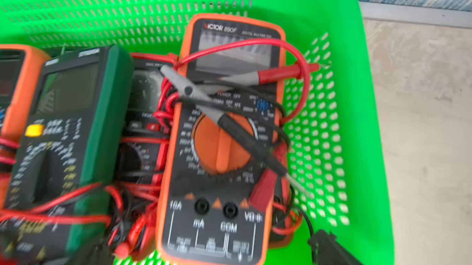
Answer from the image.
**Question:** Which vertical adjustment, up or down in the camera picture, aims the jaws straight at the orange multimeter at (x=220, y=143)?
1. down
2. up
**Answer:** 2. up

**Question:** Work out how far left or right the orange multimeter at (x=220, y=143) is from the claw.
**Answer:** Right: 5 millimetres.

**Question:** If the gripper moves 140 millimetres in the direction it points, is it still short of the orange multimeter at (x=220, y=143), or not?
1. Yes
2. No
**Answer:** 2. No

